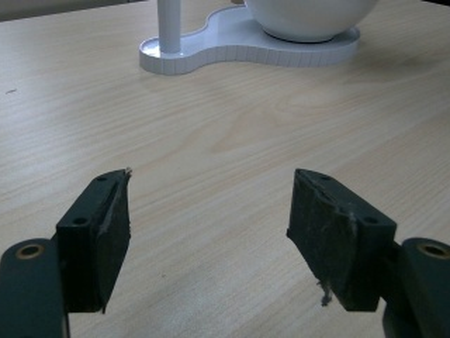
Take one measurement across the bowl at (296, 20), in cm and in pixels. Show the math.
Actual span ≈ 9.4 cm
Opposite edges: (256, 21), (360, 21)
Span in the image = 360 − 256 = 104 px
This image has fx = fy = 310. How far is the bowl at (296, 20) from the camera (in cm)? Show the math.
Depth = focal length × actual span ÷ span in the image = 310 × 9.4 ÷ 104 = 28.0 cm
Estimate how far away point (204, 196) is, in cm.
16.7
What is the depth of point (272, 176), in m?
0.179
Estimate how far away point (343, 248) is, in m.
0.072
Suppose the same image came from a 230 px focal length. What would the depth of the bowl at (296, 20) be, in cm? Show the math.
Depth = focal length × actual span ÷ span in the image = 230 × 9.4 ÷ 104 = 20.8 cm
